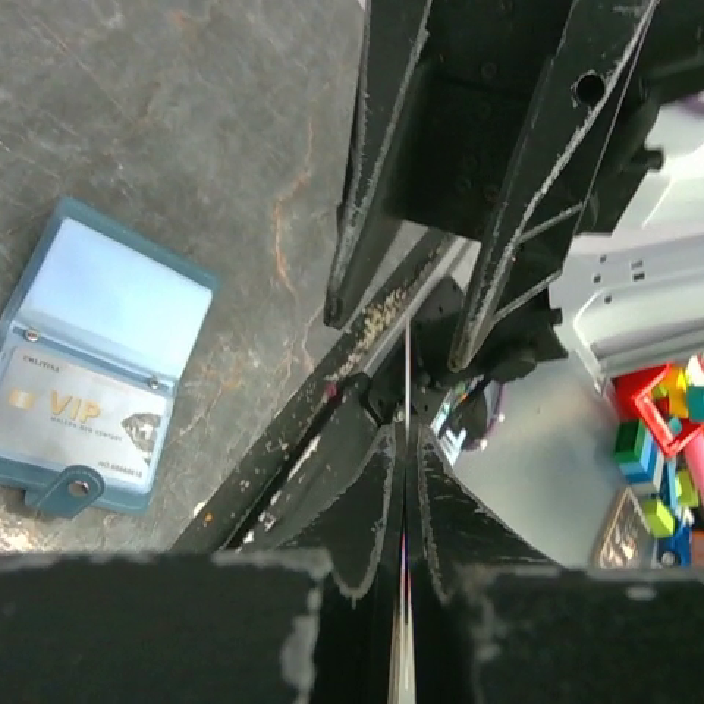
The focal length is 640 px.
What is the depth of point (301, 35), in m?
0.589
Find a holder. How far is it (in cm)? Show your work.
Position in the image: (123, 294)
Endpoints: (31, 506), (150, 241)
Span in pixels = √((150 - 31)² + (506 - 241)²) = 290 px
True span ≈ 16.2 cm
Depth = focal length · true span / span in pixels = 640 · 16.2 / 290 = 35.8 cm
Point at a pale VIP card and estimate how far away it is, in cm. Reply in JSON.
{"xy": [72, 420], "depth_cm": 34.0}
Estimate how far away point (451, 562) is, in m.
0.070
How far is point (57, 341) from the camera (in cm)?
34.2
